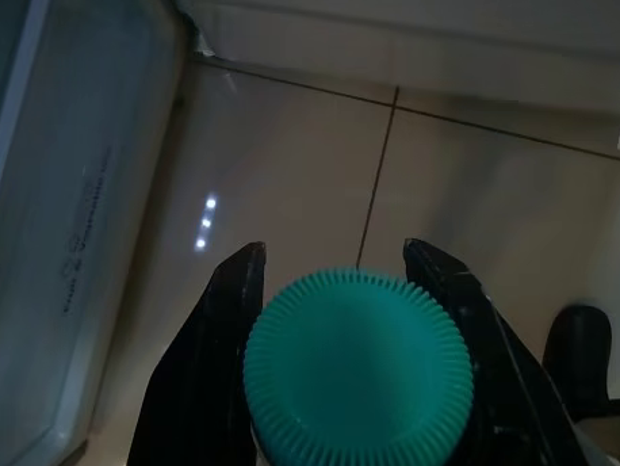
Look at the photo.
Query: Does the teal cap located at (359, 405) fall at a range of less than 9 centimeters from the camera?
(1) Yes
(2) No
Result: (1) Yes
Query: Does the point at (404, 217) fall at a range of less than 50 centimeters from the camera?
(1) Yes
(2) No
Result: (2) No
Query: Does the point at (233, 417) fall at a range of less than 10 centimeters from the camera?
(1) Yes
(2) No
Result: (1) Yes
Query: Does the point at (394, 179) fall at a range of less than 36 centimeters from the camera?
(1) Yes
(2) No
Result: (2) No
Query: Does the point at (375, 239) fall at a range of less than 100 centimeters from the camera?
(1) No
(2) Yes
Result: (2) Yes
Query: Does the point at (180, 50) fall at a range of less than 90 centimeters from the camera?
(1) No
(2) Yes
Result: (2) Yes
